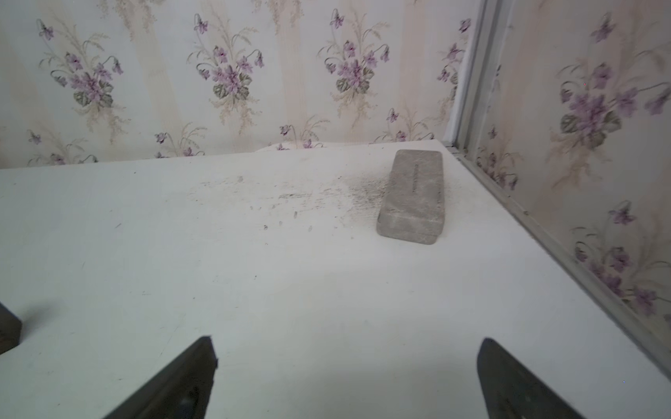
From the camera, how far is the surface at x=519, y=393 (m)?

about 0.072 metres

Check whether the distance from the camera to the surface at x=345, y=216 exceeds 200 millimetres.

yep

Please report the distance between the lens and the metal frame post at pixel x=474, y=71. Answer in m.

about 0.487 metres

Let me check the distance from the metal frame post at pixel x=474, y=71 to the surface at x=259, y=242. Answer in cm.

about 48.1 centimetres

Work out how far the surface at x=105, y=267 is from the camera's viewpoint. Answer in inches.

about 11.0 inches

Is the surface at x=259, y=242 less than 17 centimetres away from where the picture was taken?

nope

